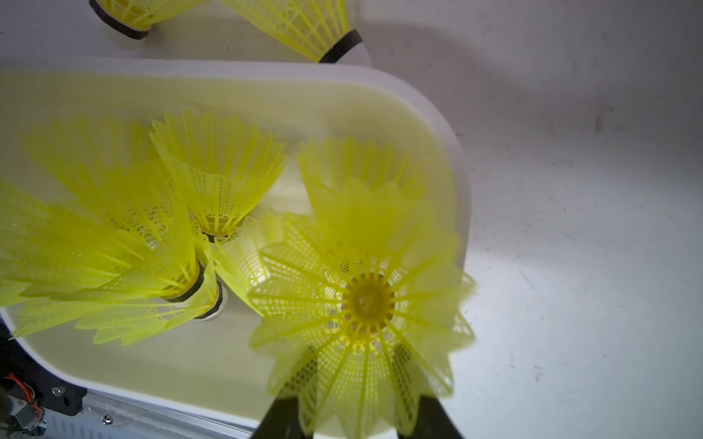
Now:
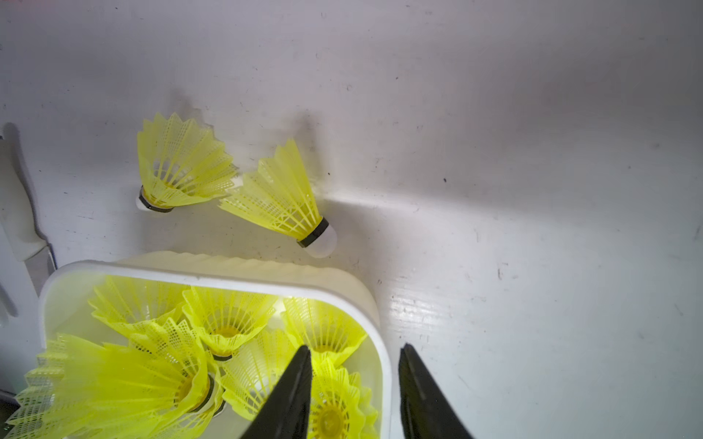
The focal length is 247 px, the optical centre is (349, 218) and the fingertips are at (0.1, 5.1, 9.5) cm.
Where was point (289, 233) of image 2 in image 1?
[301, 49]
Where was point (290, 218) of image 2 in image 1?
[300, 15]
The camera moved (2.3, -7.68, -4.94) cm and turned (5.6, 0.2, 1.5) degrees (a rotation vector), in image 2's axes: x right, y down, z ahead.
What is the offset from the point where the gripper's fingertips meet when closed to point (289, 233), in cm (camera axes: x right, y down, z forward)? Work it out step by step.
Same point in image 1: (301, 49)
Lens distortion: small
With the camera's turn undone = (301, 49) rotated by (-5.6, -0.2, -1.5) degrees = (299, 83)
Shift in y = 83 - 233 = -150 px
Pixels from centre = 83 - 218 = -135 px
Depth = (focal length * move down - pixels from centre * move ahead) / shift = (247 * (-7.68) - (-135) * (-4.94)) / (-150) = (-1896.96 - 666.9) / (-150) = -2563.86 / (-150) = 17.1 cm
Right of the camera = (x - centre x) * depth / focal length = (289 - 349) * 17.1 / 247 = -4.2 cm
Down from the camera = (y - centre y) * depth / focal length = (233 - 218) * 17.1 / 247 = 1.0 cm
Offset = (right, down, depth) - fingertips = (-4.2, 1.0, 17.1) - (0.1, 5.1, 9.5) = (-4.3, -4.1, 7.6) cm
Between the fingers? no
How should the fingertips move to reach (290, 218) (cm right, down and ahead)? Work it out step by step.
Same point in image 1: (300, 15)
Lens distortion: small
With the camera's turn undone = (300, 15) rotated by (-5.6, -0.2, -1.5) degrees = (298, 54)
Shift in y = 54 - 218 = -164 px
Pixels from centre = 54 - 218 = -164 px
Depth = (focal length * move down - pixels from centre * move ahead) / shift = (247 * (-7.68) - (-164) * (-4.94)) / (-164) = (-1896.96 - 810.16) / (-164) = -2707.12 / (-164) = 16.5 cm
Right of the camera = (x - centre x) * depth / focal length = (290 - 349) * 16.5 / 247 = -3.9 cm
Down from the camera = (y - centre y) * depth / focal length = (218 - 218) * 16.5 / 247 = 0.0 cm
Offset = (right, down, depth) - fingertips = (-3.9, 0.0, 16.5) - (0.1, 5.1, 9.5) = (-4.0, -5.1, 7.0) cm
Between the fingers? no
